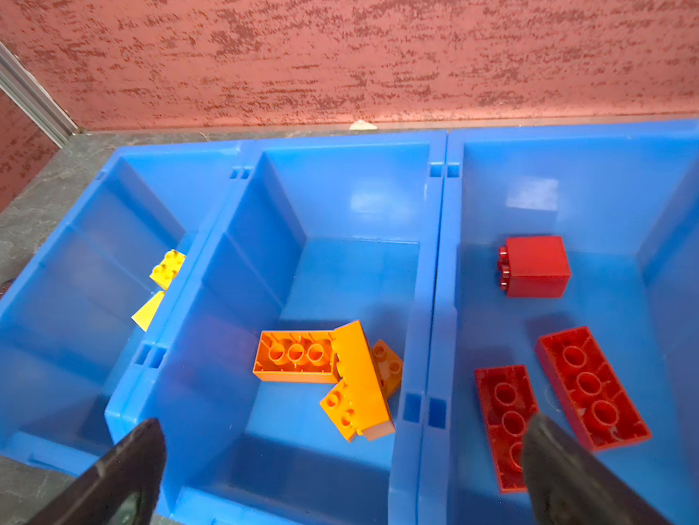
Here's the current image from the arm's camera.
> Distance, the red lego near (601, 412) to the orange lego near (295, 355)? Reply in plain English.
My estimate is 20.1 centimetres.
